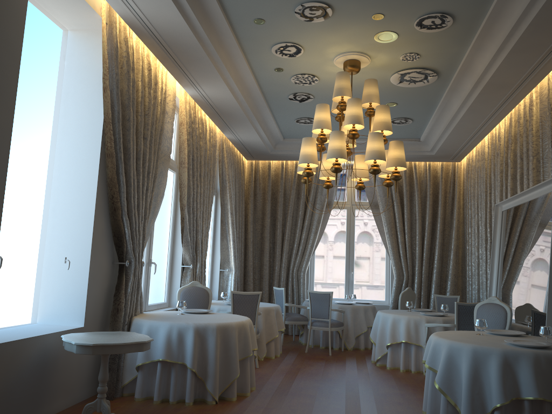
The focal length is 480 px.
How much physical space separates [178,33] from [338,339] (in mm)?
6240

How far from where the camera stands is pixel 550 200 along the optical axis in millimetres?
5656

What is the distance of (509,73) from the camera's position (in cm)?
610

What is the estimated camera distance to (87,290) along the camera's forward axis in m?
5.02

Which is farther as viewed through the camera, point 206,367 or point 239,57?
point 239,57

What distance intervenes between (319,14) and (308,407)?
431 cm

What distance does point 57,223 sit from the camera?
5170 millimetres

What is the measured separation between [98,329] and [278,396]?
2164mm

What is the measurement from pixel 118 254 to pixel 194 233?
2371 millimetres

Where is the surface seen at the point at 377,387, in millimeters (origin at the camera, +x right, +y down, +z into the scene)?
(1302, 2317, 6124)

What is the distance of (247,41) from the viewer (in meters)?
6.12

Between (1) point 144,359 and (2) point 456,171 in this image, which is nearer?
(1) point 144,359

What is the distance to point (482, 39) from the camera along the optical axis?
569cm

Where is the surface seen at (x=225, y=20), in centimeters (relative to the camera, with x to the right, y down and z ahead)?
(-59, -215, 553)

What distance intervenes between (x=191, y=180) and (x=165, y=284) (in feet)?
5.71

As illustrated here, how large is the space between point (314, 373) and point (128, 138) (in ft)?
13.5

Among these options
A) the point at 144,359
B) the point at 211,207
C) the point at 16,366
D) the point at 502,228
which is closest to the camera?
the point at 16,366

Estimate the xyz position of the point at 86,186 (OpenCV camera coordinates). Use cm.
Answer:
(-205, -22, 518)

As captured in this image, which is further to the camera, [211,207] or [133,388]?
[211,207]

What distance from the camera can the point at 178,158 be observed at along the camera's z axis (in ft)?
26.6

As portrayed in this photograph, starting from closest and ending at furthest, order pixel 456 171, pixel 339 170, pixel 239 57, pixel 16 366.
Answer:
pixel 16 366
pixel 339 170
pixel 239 57
pixel 456 171

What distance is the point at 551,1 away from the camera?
451 cm

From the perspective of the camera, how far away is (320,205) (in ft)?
36.5
